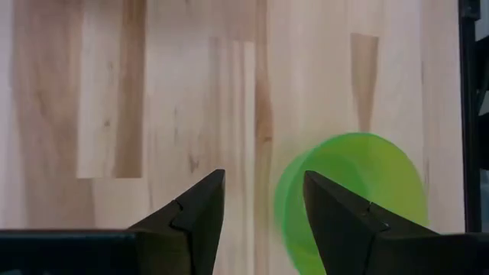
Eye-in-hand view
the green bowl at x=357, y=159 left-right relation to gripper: Right
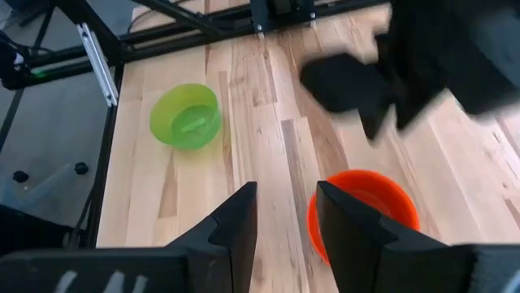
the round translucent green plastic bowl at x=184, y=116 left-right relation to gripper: Left
